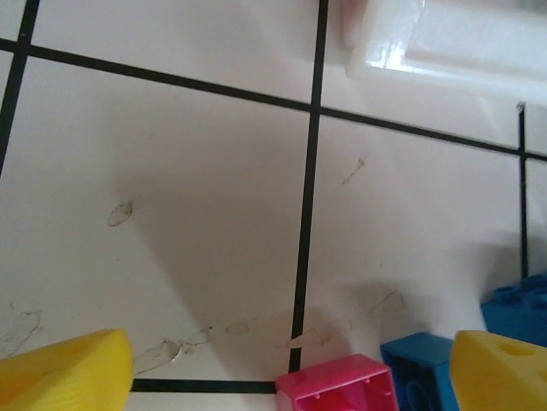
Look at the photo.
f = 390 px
pixel (278,66) compared to the blue brick located at (426,383), nearer ... the blue brick located at (426,383)
the pink brick located at (340,408) depth (from camera) ... 111 mm
greater camera distance (pixel (456,188), pixel (60,149)) ... pixel (456,188)
